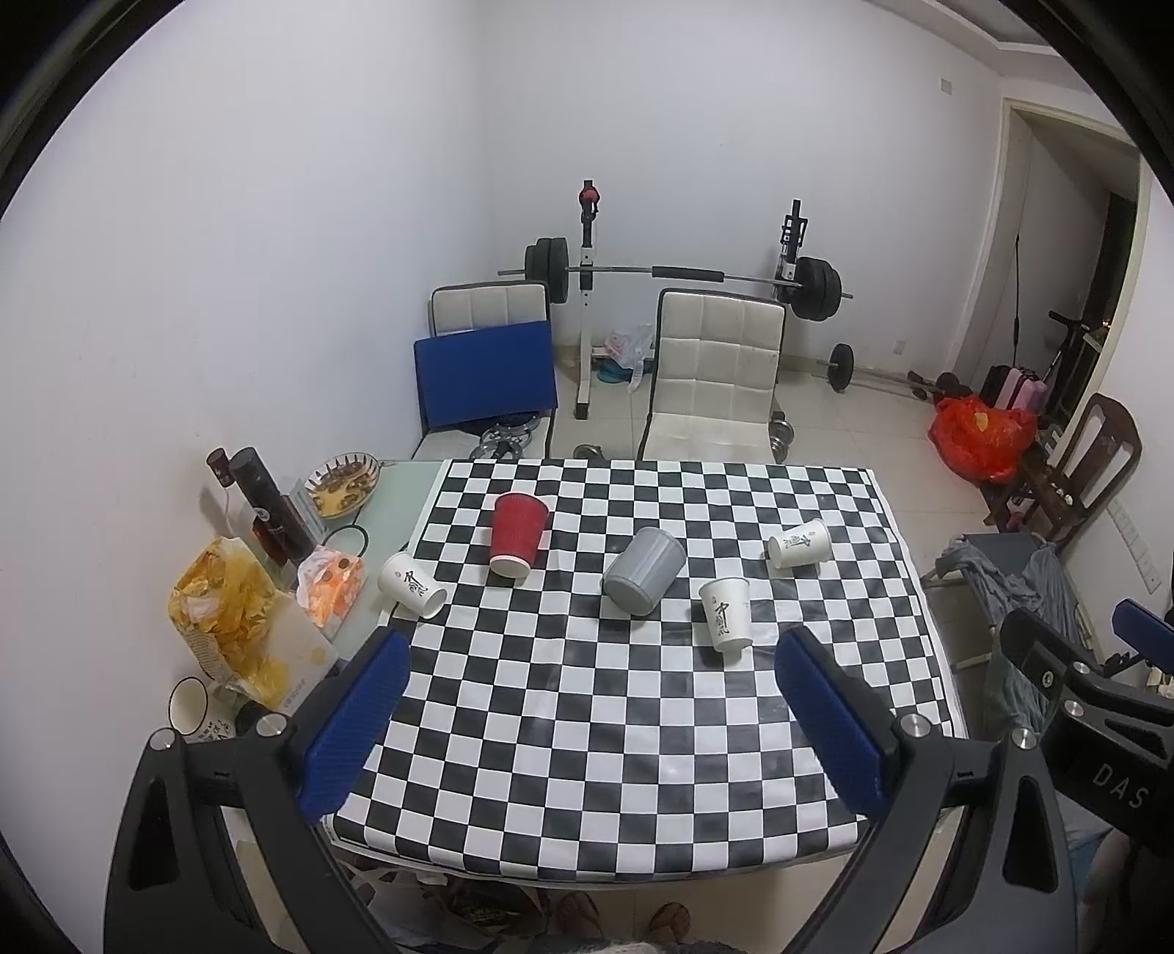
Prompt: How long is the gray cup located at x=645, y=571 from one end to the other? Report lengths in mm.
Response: Measured along its longest side, the gray cup located at x=645, y=571 is about 122mm.

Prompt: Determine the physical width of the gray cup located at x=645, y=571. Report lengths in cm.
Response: From the image, the width of the gray cup located at x=645, y=571 is estimated at 8.1cm.

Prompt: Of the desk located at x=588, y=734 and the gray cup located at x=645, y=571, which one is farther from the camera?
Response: Given the gray cup located at x=645, y=571 and the desk located at x=588, y=734, the farther one from the lens is the gray cup.

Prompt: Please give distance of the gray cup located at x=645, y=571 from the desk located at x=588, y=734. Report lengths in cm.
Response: Going straight from the gray cup located at x=645, y=571 to the desk located at x=588, y=734 covers 22.7cm.

